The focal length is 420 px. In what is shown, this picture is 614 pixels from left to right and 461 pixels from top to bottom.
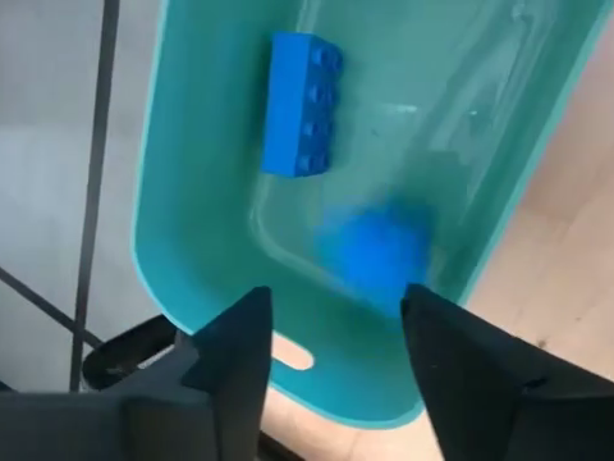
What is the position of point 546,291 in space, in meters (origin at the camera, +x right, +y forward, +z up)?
(0.112, 0.192, -0.028)

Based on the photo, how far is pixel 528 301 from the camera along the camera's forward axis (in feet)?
0.645

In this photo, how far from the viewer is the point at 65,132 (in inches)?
58.88

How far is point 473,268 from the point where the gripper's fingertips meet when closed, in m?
0.076

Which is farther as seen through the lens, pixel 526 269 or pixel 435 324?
pixel 526 269

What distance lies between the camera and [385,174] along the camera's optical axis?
214mm

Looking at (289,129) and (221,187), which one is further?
(221,187)

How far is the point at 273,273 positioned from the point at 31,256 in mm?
1917

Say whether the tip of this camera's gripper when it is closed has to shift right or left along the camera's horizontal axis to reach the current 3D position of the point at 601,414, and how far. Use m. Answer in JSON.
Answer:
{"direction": "right", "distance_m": 0.022}

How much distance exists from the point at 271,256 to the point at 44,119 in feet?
5.448

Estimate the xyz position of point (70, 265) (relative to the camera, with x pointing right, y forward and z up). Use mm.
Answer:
(-949, 1655, -142)

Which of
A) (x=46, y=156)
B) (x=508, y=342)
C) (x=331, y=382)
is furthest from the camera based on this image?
(x=46, y=156)

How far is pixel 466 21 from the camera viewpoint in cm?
18.3

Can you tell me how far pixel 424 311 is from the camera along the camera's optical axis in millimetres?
93

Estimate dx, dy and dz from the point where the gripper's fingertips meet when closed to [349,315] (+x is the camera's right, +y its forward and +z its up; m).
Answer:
(0.013, 0.114, -0.026)

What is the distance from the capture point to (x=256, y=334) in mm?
79

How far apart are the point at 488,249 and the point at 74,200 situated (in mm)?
1692

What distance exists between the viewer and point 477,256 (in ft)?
0.532

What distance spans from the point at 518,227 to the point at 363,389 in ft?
0.338

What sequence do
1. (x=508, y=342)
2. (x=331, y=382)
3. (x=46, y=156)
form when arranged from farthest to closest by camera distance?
(x=46, y=156)
(x=331, y=382)
(x=508, y=342)

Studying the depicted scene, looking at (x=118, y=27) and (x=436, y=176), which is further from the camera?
(x=118, y=27)

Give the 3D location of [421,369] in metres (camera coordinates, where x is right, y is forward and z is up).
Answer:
(0.027, 0.096, -0.032)

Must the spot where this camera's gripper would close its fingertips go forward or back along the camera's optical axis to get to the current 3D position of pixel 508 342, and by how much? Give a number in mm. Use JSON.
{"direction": "back", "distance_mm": 38}

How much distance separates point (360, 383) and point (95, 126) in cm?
150.9

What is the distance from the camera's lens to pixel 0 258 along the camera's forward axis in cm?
187.6

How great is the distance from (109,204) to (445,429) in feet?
5.177

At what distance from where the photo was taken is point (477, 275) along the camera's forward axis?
0.158 m
